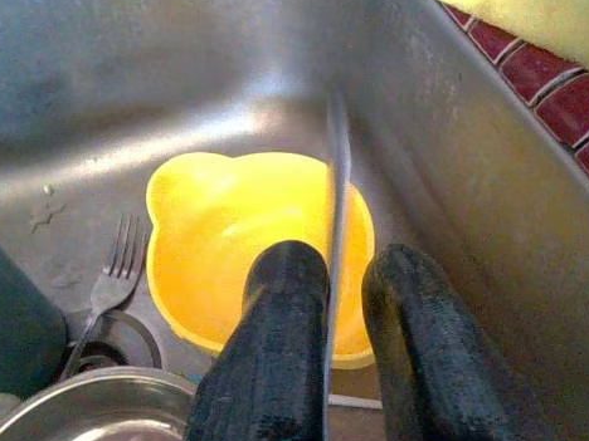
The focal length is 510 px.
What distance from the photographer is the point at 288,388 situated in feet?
0.197

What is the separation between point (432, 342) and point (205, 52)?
263 millimetres

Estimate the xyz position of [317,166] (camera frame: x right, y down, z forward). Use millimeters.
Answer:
(12, -27, 258)

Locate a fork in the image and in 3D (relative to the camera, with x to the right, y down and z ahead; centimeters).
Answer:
(113,277), at (-10.4, 3.3, 29.4)

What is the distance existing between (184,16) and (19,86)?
0.320ft

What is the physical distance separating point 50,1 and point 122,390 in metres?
0.189

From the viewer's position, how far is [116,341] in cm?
27.6

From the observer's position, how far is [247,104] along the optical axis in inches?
12.72

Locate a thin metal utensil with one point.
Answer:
(335, 202)

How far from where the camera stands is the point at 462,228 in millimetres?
216

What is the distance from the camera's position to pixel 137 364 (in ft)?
0.875

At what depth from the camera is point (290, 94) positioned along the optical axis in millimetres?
314

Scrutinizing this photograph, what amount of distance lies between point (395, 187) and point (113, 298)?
16.8 cm

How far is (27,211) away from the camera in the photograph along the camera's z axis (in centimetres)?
31.6

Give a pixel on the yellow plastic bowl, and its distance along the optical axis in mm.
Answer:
(232, 234), 255 mm

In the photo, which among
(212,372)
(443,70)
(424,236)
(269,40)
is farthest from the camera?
(269,40)

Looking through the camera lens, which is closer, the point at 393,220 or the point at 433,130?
the point at 433,130

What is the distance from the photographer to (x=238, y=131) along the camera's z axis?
0.328m

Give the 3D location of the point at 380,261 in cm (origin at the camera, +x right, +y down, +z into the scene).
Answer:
(1.6, 0.8, 9.5)

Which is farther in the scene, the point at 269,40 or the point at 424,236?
the point at 269,40
